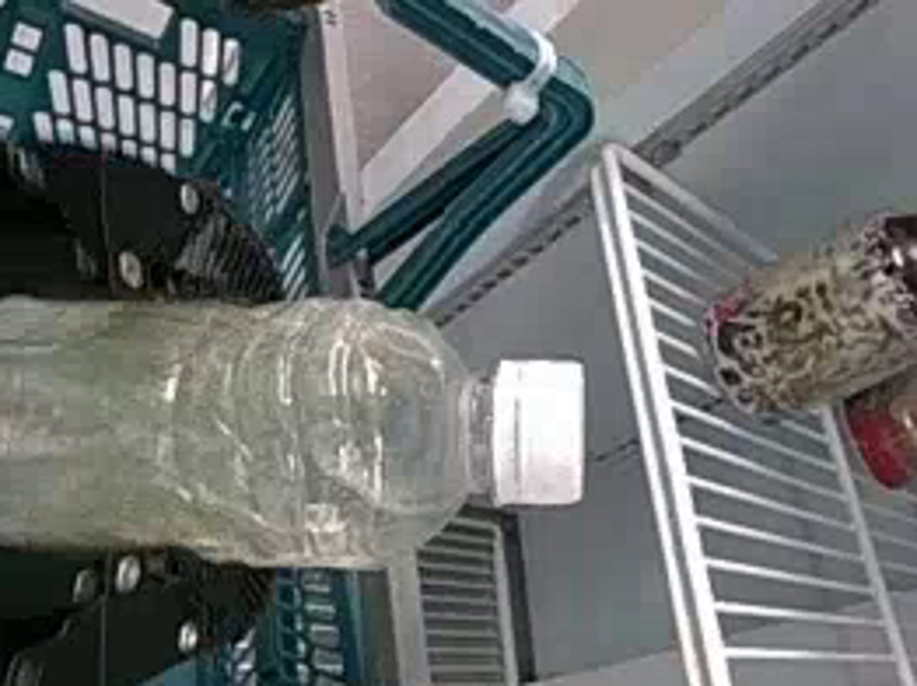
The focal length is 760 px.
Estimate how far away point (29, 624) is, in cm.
12.3
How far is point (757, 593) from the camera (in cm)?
62.7
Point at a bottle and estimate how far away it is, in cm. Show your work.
Position in the image: (271, 435)
Edge pixels: (236, 558), (238, 309)
Size in pixels = √((238 − 236)² + (558 − 309)²) = 249 px
Real size ≈ 5.1 cm
Distance = focal length × real size ÷ size in pixels = 760 × 5.1 ÷ 249 = 15.6 cm
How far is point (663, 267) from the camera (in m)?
0.413
